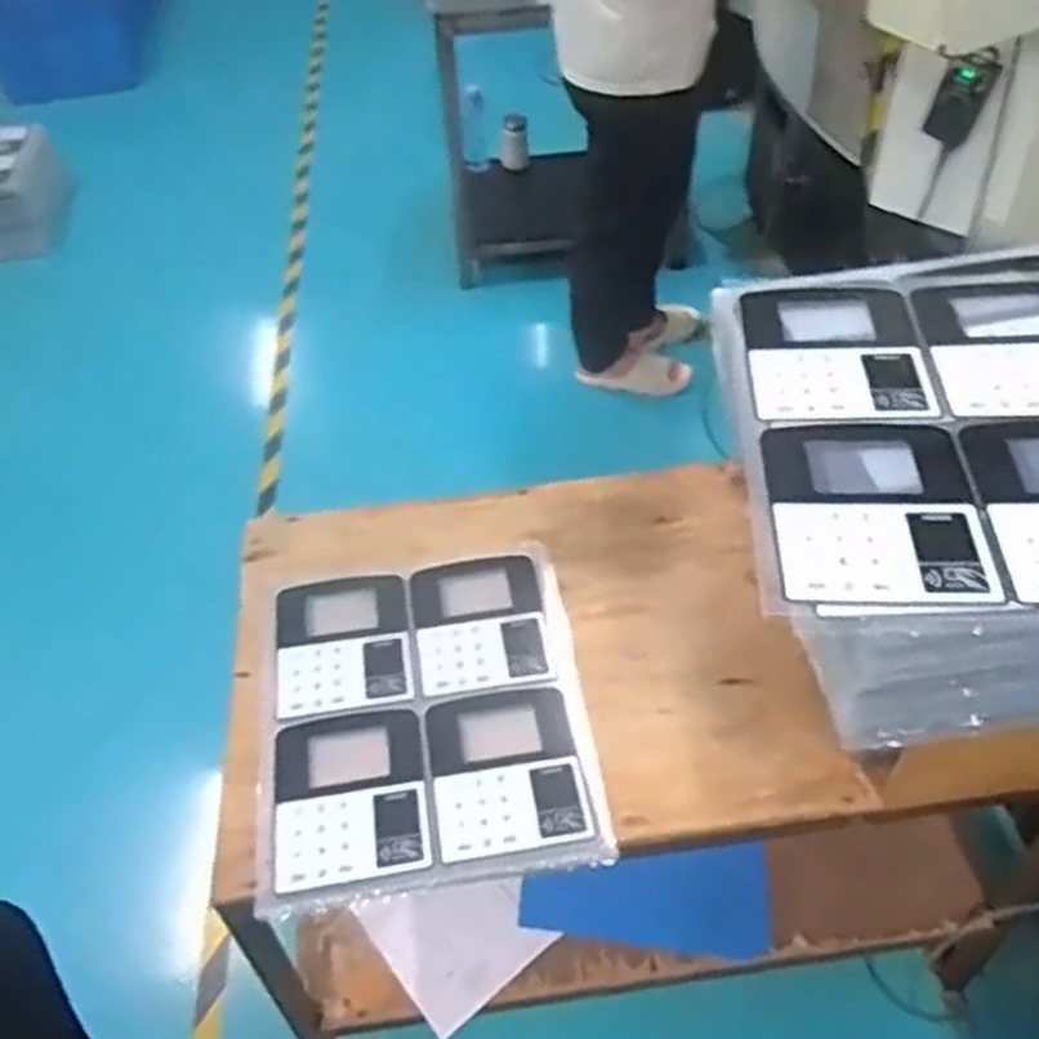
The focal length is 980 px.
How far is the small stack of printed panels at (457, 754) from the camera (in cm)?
104.0
